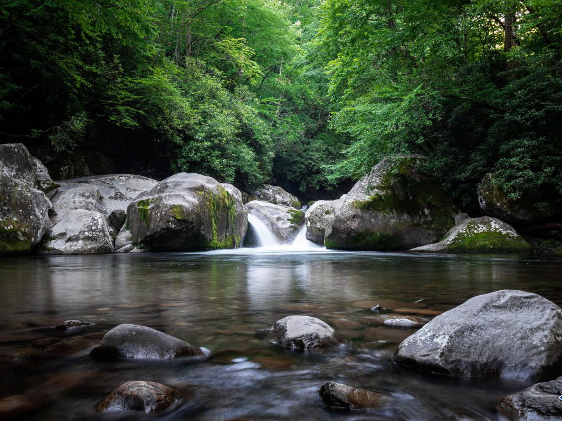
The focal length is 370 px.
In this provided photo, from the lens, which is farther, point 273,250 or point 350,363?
point 273,250

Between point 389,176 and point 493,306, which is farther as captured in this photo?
point 389,176

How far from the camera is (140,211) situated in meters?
11.7

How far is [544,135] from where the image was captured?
1080cm

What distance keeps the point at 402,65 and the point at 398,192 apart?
208 inches

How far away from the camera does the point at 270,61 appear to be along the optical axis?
2884cm

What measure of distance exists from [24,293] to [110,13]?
10.2m

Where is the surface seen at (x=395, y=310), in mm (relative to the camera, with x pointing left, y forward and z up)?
(-1083, 3438, -948)

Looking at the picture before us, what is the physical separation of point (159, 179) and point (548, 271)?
18.7 meters

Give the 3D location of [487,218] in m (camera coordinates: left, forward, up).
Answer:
(-6.51, 11.43, -0.25)

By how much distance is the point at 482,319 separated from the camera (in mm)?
2157

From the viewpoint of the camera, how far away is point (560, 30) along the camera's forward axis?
968 centimetres

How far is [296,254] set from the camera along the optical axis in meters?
11.9

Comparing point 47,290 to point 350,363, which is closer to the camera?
point 350,363

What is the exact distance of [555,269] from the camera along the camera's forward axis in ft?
21.1

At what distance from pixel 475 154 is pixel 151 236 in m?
11.1

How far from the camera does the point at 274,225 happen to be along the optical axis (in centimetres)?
1691

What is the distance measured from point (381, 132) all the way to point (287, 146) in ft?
54.6

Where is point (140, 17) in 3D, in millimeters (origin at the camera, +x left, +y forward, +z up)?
(4561, 11886, 6274)

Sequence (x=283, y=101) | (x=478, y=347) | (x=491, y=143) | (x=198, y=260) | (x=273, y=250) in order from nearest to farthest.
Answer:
1. (x=478, y=347)
2. (x=198, y=260)
3. (x=491, y=143)
4. (x=273, y=250)
5. (x=283, y=101)

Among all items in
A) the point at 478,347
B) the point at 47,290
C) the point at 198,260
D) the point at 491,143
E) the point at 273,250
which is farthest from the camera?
the point at 273,250

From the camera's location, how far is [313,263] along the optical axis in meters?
8.79

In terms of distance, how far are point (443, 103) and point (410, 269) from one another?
28.9 feet
